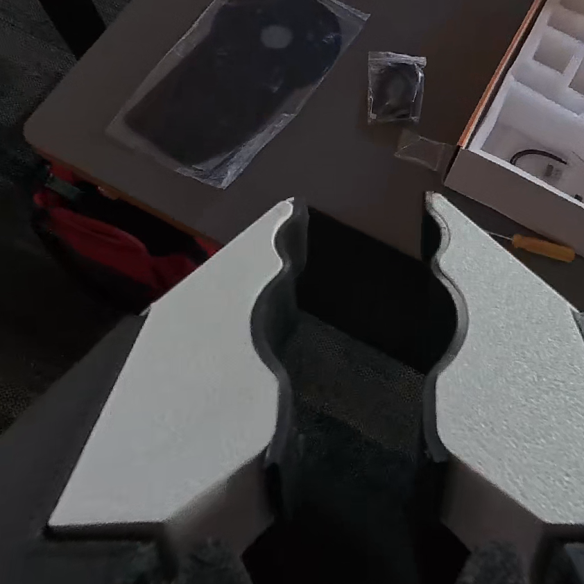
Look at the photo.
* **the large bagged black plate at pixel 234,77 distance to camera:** 26 inches
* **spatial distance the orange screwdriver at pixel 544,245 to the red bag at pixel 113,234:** 31 inches
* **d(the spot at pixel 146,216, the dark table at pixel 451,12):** 28 inches
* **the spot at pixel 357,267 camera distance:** 23 inches
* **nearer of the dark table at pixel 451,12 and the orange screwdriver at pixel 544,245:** The orange screwdriver
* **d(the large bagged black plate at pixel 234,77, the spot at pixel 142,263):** 22 inches
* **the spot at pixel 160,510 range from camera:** 3 inches
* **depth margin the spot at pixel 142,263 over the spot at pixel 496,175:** 24 inches
